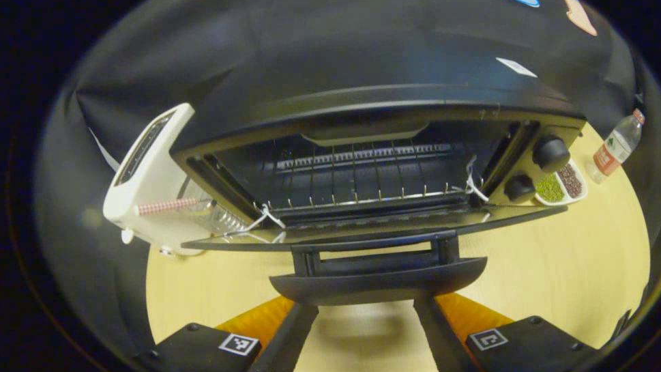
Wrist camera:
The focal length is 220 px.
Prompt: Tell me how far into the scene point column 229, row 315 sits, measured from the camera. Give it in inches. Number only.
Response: 8.5

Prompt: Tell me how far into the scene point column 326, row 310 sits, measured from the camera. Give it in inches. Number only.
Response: 8.0

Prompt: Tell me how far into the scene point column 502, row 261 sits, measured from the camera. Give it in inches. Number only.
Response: 7.1

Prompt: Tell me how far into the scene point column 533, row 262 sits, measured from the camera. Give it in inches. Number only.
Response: 6.4

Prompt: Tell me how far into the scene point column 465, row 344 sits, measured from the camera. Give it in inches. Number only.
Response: 2.1

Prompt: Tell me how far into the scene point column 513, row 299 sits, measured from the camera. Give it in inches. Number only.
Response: 5.8

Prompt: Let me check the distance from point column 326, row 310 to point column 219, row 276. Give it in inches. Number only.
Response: 6.4

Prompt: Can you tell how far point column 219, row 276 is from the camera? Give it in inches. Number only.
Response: 10.0

